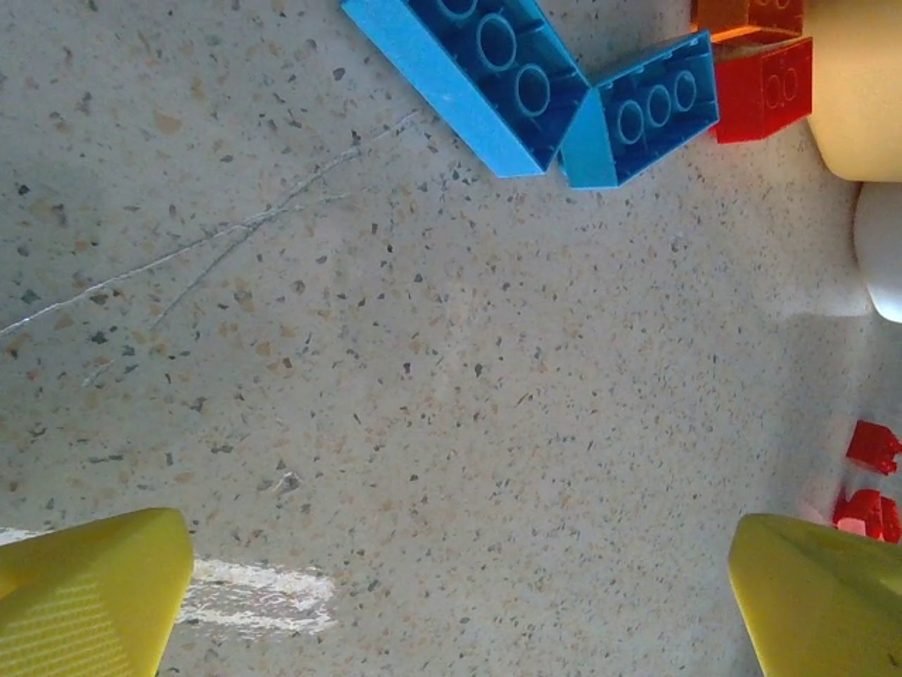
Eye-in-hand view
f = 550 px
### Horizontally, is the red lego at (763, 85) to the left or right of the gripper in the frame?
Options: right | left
right

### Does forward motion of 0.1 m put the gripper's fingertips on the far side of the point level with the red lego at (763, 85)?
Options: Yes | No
No

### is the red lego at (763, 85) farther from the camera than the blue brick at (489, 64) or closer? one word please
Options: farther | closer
farther

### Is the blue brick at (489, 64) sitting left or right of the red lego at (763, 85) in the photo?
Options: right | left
left

